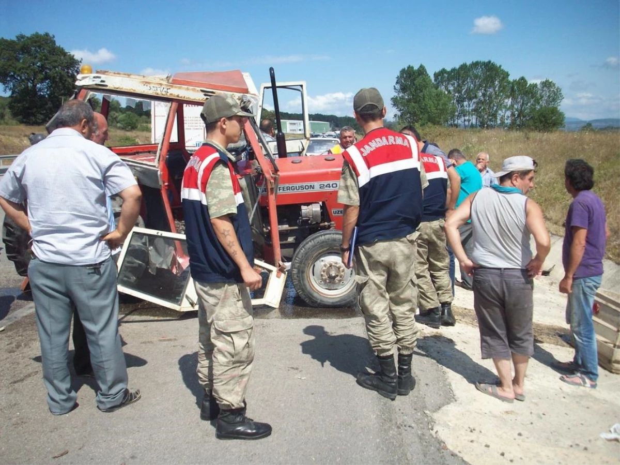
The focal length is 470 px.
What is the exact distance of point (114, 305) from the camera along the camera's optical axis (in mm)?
3182

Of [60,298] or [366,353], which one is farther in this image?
[366,353]

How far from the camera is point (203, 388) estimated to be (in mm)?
3080

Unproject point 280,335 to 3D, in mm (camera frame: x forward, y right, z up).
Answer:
(4539, -287, -999)

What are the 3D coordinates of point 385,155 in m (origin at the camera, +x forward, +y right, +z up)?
(3.22, 0.52, 0.53)

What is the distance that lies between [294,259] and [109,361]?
250 centimetres

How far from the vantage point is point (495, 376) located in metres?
3.81

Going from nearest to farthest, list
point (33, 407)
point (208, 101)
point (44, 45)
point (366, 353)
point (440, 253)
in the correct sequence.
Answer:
point (208, 101)
point (33, 407)
point (366, 353)
point (440, 253)
point (44, 45)

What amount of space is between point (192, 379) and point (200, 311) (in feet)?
3.22

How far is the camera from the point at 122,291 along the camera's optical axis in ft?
16.0

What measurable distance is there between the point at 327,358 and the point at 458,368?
111 centimetres

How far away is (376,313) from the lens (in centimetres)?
334

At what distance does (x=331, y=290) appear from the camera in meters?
5.50

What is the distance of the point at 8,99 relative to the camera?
60469 millimetres

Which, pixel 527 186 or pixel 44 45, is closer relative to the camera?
pixel 527 186

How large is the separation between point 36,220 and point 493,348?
3201mm

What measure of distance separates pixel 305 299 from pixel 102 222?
111 inches

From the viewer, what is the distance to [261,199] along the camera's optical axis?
562 cm

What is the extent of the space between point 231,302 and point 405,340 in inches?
55.6

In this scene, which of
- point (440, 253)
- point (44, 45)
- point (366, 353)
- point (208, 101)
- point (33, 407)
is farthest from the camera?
point (44, 45)

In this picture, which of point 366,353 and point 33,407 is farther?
point 366,353

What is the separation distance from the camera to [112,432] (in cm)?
295

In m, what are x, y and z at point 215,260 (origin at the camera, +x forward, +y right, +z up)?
(2.67, -0.54, -0.16)
